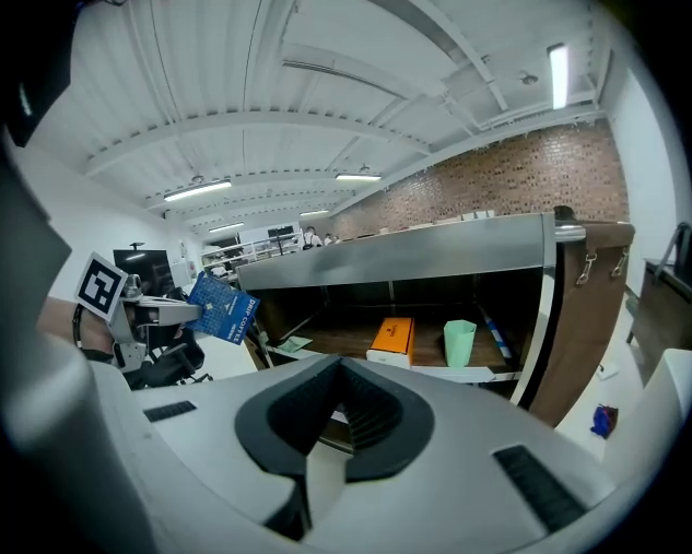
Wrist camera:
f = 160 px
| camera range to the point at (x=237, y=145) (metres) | 1.775 |
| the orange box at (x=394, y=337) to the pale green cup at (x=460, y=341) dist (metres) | 0.143 |
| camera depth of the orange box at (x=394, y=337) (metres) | 0.356 |
